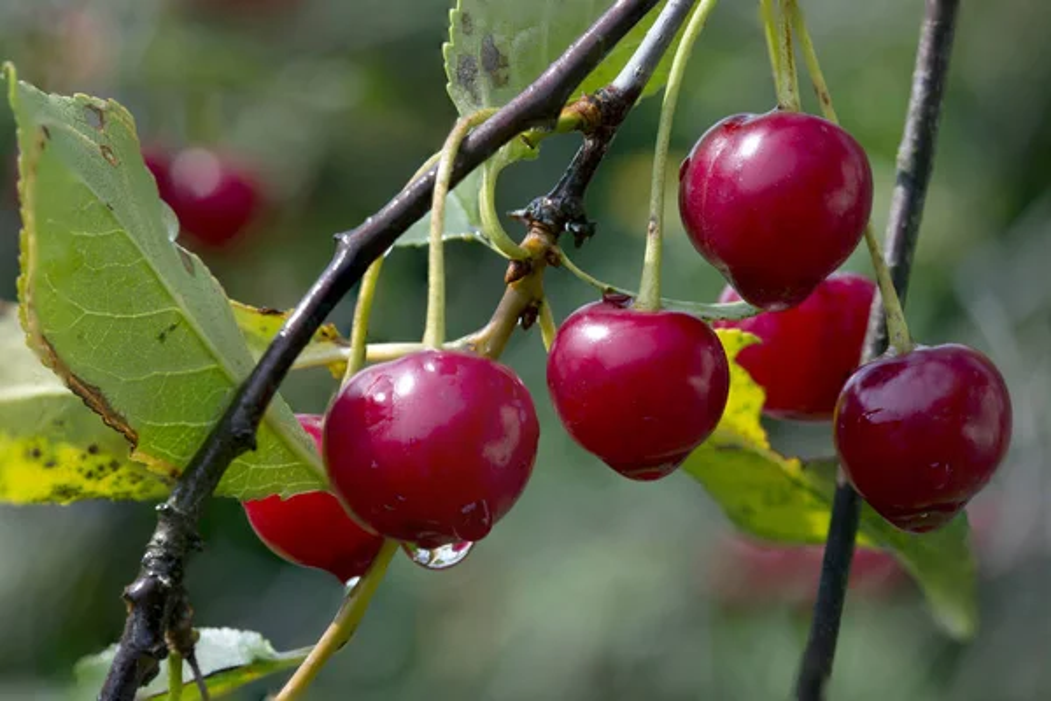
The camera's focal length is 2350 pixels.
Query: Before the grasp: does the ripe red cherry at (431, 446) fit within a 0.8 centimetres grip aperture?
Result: No
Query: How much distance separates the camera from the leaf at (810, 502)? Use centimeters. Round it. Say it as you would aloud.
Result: Twenty-seven centimetres
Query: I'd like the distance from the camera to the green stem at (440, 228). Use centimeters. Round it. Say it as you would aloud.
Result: Twenty centimetres
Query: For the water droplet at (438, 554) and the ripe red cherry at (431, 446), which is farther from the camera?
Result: The water droplet
